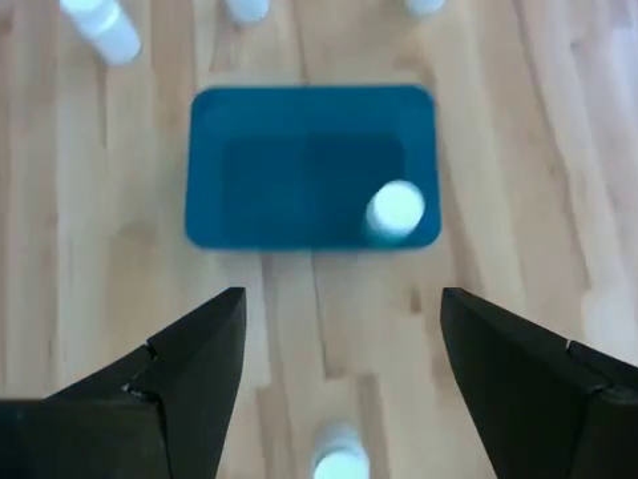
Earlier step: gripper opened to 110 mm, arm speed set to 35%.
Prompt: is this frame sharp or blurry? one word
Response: Blurry

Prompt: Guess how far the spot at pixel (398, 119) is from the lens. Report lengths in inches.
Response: 14.1 inches

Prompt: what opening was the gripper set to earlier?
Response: 110 mm

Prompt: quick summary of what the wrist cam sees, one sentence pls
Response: A blue tray with a white-topped item in it sits on a wooden surface, with more white items around it and two black gripper fingers at the bottom of the view.

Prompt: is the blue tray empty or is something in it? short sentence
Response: It has one white-topped item in it, near a corner.

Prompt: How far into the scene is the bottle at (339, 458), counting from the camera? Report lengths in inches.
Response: 10.7 inches

